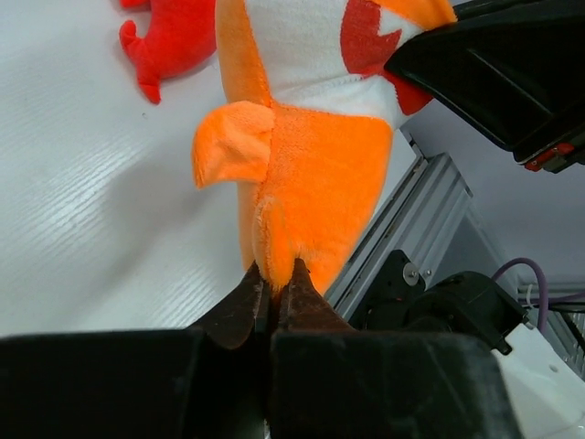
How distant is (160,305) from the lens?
28.7 cm

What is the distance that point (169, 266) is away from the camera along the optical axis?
11.66 inches

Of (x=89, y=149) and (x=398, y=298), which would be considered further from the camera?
(x=398, y=298)

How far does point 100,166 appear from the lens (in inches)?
10.96

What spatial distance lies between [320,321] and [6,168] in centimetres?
26.9

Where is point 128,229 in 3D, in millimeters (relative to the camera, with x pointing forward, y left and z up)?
(283, 132, -4)

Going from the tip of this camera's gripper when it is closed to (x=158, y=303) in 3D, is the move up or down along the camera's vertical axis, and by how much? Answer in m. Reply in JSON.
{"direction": "down", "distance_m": 0.047}

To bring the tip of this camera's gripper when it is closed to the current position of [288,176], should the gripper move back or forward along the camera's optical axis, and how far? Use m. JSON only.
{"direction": "back", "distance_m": 0.022}

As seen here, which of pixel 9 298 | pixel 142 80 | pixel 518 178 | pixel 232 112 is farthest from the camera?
pixel 518 178

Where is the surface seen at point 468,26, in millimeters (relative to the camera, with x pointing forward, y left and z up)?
(145, -71, 81)

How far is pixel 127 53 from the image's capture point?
11.49 inches

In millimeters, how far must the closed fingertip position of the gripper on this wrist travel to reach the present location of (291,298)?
53

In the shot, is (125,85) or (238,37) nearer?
(238,37)

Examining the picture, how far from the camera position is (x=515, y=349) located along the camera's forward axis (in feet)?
0.82

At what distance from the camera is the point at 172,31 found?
291 mm

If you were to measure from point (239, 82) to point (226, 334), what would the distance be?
0.10 meters

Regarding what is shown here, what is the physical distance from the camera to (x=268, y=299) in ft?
0.32

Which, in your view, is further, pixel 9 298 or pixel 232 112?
pixel 9 298

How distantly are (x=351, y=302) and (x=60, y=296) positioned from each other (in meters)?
0.28

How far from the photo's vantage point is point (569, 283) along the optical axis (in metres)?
0.56

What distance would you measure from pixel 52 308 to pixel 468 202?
55.7 centimetres

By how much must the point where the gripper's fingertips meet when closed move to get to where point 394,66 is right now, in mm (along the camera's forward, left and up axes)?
(9, -50, 87)

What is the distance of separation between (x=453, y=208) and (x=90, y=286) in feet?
1.60

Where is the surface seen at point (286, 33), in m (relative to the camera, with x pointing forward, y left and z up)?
(0.124, 0.003, 0.067)

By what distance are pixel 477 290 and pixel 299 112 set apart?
0.25 meters

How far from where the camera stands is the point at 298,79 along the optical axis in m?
0.13

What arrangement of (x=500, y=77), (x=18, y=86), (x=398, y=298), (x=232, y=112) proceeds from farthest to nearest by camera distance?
1. (x=398, y=298)
2. (x=18, y=86)
3. (x=500, y=77)
4. (x=232, y=112)
